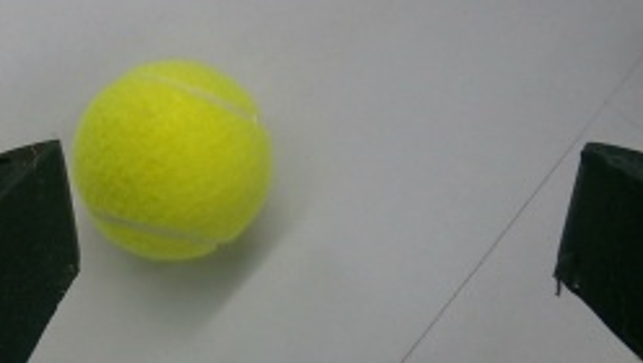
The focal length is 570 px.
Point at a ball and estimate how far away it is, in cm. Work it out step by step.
Location: (172, 162)
Edges: (125, 73), (220, 245)
Apparent size = sqrt((220 - 125)**2 + (245 - 73)**2) = 196 px
True size ~ 6.1 cm
Depth = focal length * true size / apparent size = 570 * 6.1 / 196 = 17.7 cm
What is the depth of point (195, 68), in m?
0.178
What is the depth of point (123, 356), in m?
0.193
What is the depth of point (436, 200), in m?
0.238
